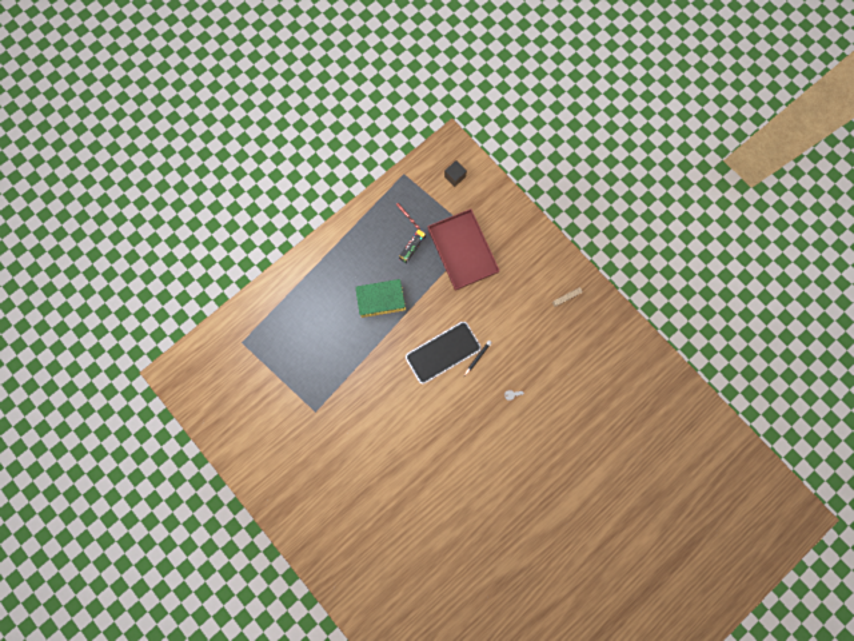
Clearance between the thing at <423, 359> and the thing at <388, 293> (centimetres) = 8
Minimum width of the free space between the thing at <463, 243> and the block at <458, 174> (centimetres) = 6
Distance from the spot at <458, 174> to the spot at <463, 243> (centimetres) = 15
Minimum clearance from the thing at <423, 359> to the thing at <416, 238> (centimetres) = 17
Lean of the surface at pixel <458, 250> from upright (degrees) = 90
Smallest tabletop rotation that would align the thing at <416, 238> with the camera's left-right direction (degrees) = 55
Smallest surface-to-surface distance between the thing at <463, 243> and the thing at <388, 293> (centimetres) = 10
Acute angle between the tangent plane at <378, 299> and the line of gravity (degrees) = 90
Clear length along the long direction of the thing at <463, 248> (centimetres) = 15
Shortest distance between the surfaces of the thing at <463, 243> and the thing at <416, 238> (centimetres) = 1
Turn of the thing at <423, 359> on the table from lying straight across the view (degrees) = 30
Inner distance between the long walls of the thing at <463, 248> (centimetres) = 10
